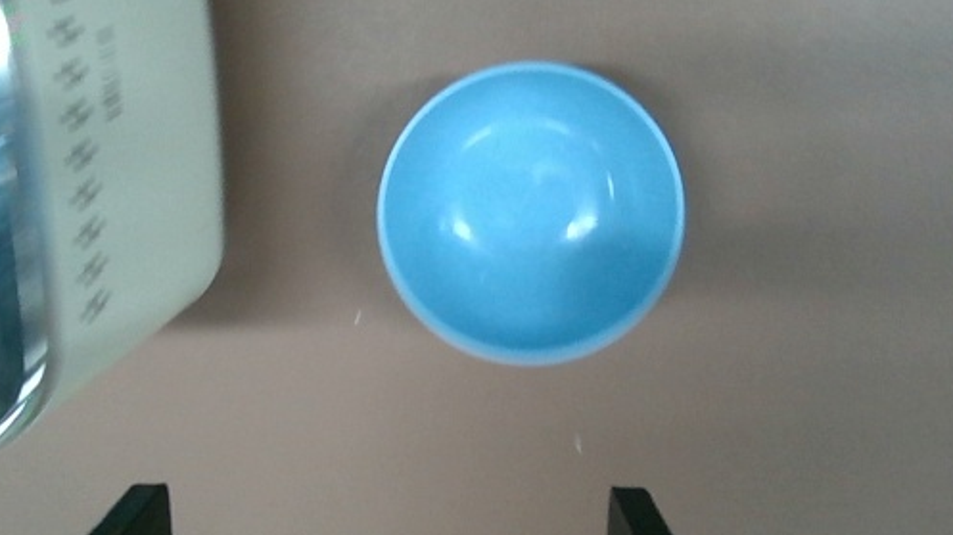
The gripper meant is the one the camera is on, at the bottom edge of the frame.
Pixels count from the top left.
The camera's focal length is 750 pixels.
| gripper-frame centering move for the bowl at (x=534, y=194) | Right 0.059 m, then up 0.071 m. |
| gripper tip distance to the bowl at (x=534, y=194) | 0.230 m. |
